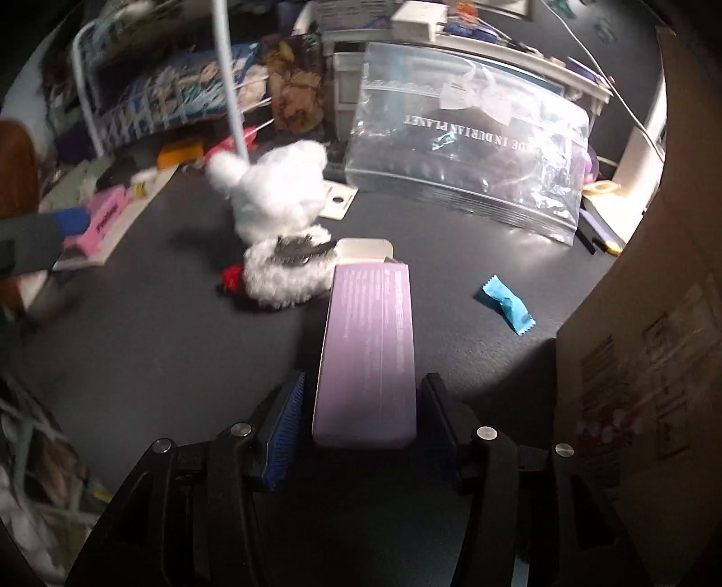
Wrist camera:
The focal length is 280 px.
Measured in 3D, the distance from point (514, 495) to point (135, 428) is 179 mm.
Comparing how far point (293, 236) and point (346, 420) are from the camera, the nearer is point (346, 420).
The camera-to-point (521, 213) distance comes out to 205 mm.
